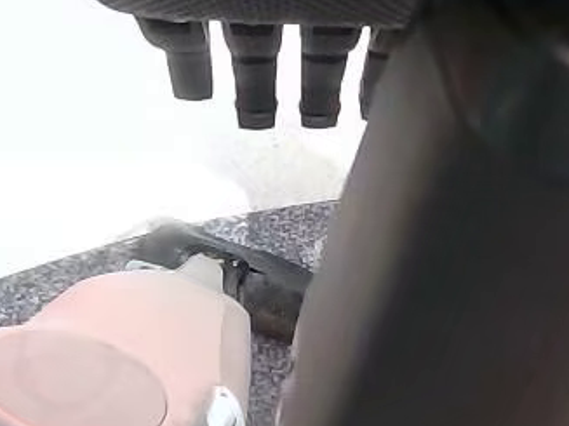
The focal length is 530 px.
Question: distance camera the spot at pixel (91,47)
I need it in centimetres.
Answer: 48.5 centimetres

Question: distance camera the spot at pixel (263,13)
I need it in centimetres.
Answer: 8.1 centimetres

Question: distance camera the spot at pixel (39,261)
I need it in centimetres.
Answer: 47.5 centimetres

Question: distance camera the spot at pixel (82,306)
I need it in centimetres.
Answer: 24.0 centimetres

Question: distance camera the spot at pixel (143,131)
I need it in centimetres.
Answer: 49.0 centimetres

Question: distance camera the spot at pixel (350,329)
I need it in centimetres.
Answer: 7.4 centimetres

